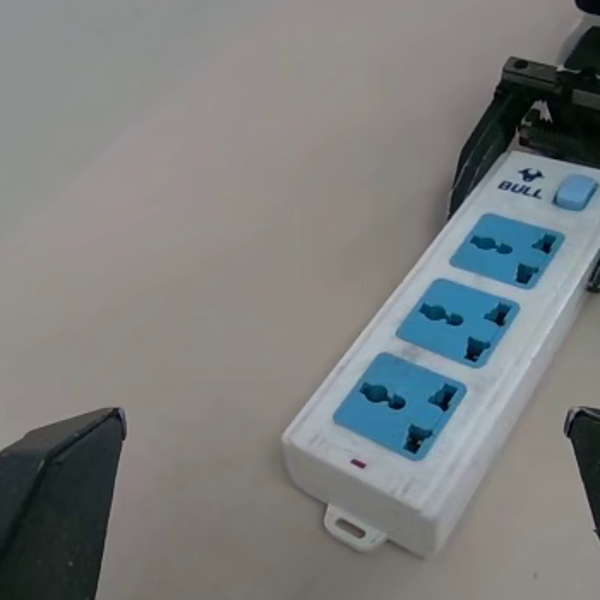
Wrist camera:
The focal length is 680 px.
breadth of the power strip at [400, 434]: 6.1 cm
closest to lens, the power strip at [400, 434] or the blue switch at [578, 189]: The power strip
3D dist the blue switch at [578, 189] to the power strip at [400, 434]: 13.1 cm
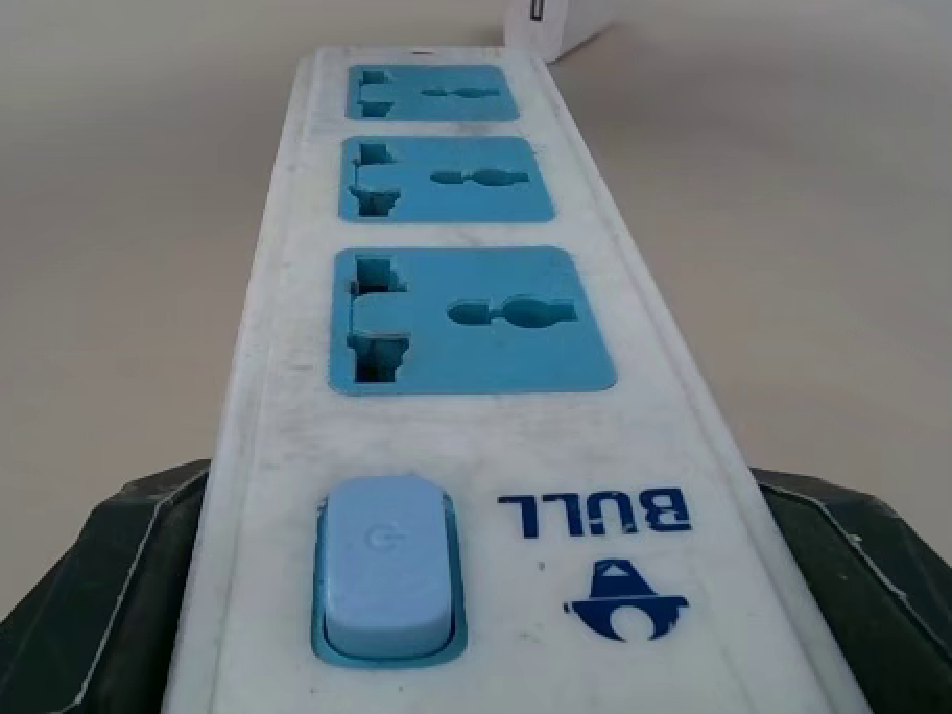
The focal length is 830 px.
breadth of the blue switch at [387, 554]: 1.1 cm
3D dist the blue switch at [387, 554] to the power strip at [500, 606]: 1.0 cm
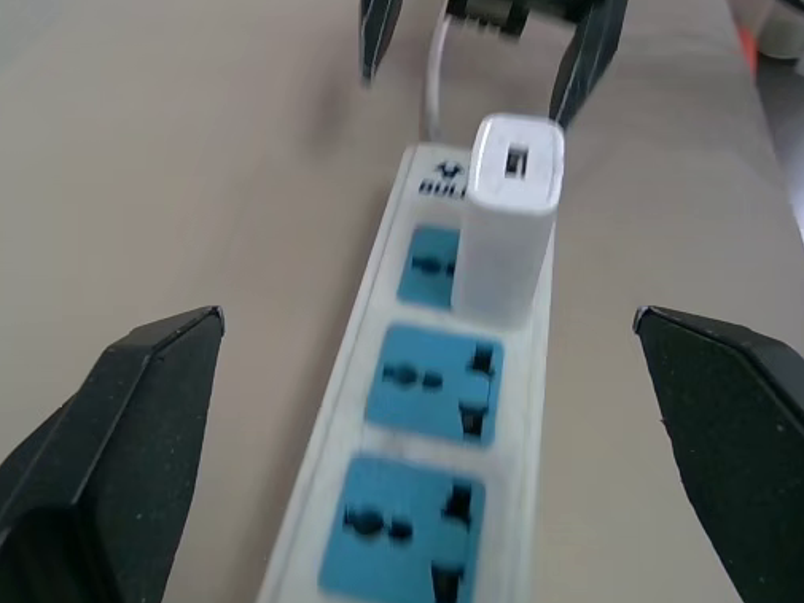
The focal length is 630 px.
breadth of the white charger at [515, 183]: 2.2 cm
